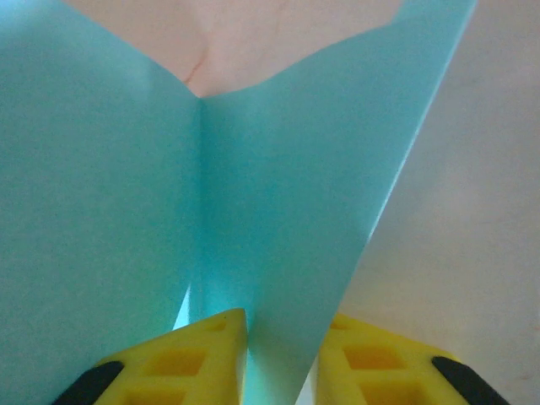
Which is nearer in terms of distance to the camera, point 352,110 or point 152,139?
point 352,110

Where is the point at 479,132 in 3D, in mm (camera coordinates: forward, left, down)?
(66, -42, -14)

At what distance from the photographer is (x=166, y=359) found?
0.227ft

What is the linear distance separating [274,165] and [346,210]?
0.076ft

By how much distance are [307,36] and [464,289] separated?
0.07 meters

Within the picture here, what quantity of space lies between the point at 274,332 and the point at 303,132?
5.1 cm

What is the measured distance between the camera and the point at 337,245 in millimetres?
74

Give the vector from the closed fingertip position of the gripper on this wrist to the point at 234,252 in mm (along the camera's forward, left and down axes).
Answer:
(6, 12, -20)

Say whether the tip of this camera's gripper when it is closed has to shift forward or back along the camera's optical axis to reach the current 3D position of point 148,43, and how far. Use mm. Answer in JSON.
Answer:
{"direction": "forward", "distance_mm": 25}

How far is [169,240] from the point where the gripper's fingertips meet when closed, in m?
0.04

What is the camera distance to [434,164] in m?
0.07

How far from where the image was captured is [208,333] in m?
0.07

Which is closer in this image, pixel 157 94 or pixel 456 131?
pixel 456 131

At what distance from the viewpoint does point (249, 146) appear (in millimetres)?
92

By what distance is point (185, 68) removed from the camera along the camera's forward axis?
11.0 cm

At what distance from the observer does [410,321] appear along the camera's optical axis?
3.15 inches

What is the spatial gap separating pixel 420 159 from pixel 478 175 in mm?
12

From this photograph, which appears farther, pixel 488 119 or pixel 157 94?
pixel 157 94

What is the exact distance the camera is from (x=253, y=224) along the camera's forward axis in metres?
0.09

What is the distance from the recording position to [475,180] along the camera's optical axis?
6.8cm

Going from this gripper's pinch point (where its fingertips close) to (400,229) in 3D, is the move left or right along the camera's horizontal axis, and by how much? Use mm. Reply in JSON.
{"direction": "right", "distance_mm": 29}

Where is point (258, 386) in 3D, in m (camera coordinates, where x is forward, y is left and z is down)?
(0.089, 0.003, 0.050)

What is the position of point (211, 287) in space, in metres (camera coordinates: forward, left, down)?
(0.107, 0.019, 0.027)

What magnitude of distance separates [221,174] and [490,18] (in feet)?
0.24

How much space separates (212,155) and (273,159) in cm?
2.5
